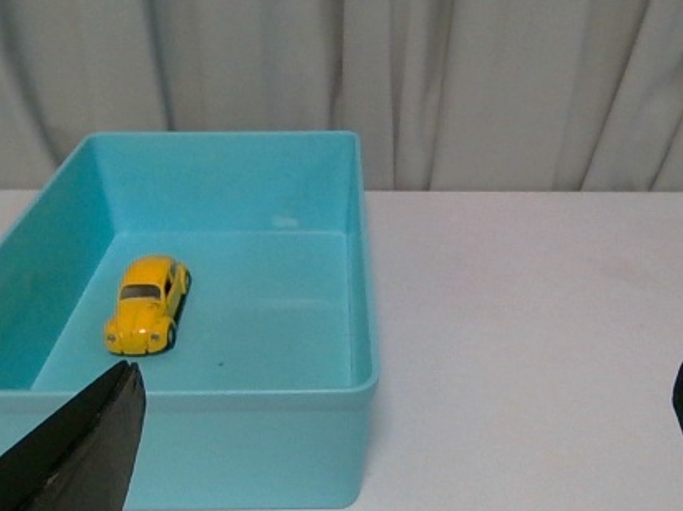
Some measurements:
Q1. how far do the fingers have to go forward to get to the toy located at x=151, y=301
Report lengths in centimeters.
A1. 29.8 centimeters

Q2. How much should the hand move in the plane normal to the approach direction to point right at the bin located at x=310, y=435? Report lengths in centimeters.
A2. left by 2.4 centimeters / down by 18.5 centimeters

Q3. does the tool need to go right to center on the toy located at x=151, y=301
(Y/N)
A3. N

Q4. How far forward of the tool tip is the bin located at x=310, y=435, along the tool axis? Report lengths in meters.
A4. 0.156 meters

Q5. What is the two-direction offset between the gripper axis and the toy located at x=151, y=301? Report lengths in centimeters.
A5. left by 14.1 centimeters / down by 20.7 centimeters

